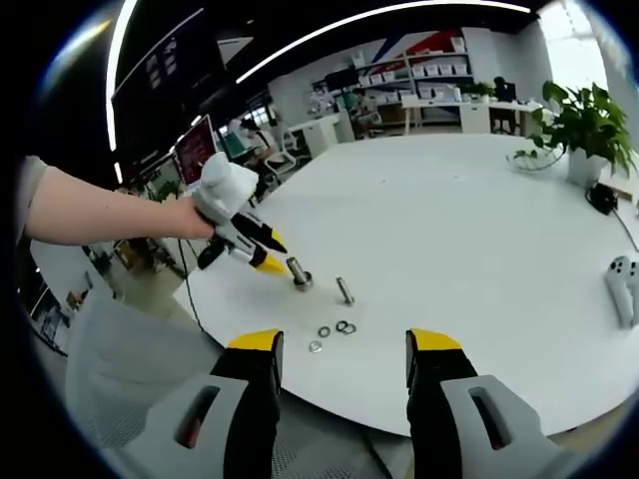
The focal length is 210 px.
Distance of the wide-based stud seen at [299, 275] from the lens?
13.9 in
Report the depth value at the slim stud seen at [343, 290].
11.8 in
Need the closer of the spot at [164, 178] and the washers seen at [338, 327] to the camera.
the washers seen at [338, 327]
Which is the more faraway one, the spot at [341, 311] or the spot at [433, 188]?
the spot at [433, 188]
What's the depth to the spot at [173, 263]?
96.8 in
